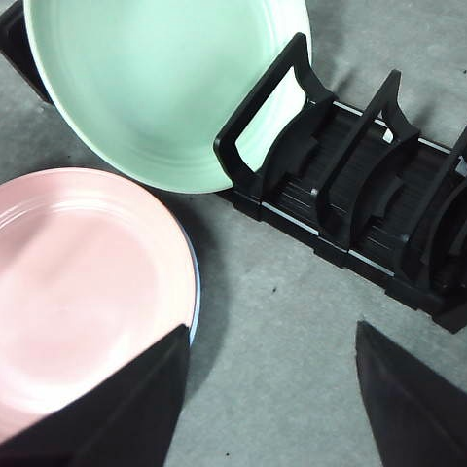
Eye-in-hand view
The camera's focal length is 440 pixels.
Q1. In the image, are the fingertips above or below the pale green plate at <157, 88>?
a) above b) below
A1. b

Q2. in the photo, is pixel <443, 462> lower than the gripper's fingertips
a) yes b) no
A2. a

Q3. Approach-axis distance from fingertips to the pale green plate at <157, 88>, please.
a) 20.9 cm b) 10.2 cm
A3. a

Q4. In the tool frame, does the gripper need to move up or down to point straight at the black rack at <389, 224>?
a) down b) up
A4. a

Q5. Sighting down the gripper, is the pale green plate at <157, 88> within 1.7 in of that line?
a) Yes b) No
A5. b

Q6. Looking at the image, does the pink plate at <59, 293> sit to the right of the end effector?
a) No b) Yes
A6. a

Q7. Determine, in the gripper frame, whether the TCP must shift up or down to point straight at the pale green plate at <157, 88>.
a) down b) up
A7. b

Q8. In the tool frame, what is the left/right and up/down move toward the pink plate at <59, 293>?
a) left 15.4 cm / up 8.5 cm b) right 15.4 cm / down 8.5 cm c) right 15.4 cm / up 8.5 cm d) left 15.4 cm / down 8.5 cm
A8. d

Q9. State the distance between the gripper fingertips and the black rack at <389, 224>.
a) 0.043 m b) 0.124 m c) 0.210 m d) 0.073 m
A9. c

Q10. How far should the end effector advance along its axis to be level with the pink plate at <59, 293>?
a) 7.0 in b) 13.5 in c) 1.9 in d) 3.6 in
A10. a

